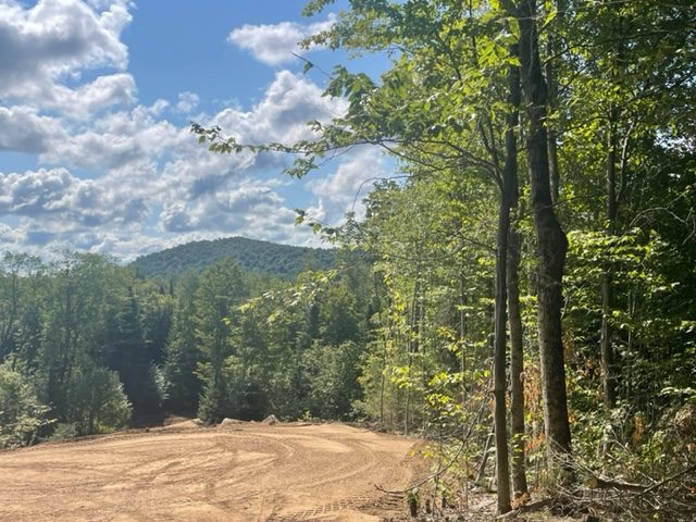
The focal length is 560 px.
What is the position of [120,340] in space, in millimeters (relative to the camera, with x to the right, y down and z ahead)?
(-26077, 9149, 64625)

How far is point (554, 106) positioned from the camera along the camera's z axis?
5.73 m

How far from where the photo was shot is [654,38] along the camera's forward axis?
626 centimetres

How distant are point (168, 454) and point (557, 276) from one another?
1580cm

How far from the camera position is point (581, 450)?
6352mm

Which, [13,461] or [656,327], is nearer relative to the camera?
[656,327]

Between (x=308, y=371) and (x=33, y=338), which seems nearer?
(x=308, y=371)

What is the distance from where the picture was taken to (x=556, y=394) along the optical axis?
5750mm

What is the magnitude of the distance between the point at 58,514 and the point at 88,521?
99 cm

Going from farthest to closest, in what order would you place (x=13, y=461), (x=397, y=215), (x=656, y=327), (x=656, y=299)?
(x=397, y=215), (x=13, y=461), (x=656, y=299), (x=656, y=327)

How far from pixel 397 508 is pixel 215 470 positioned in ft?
21.5

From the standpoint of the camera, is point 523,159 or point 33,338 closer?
point 523,159

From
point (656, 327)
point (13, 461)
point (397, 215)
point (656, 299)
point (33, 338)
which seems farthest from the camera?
point (33, 338)

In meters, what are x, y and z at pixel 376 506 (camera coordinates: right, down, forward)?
(0.60, 5.08, 11.70)

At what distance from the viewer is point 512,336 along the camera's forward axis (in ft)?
22.3

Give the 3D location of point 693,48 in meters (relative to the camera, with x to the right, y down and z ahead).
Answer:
(3.43, -2.11, 5.61)

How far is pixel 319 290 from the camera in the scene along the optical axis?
206 inches

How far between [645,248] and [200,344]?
54120mm

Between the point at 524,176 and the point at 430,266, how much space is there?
198 inches

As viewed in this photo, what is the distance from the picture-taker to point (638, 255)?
8828mm

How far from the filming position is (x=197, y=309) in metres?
57.2

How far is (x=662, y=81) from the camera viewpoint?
6664 millimetres

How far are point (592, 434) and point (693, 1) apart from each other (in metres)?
5.01
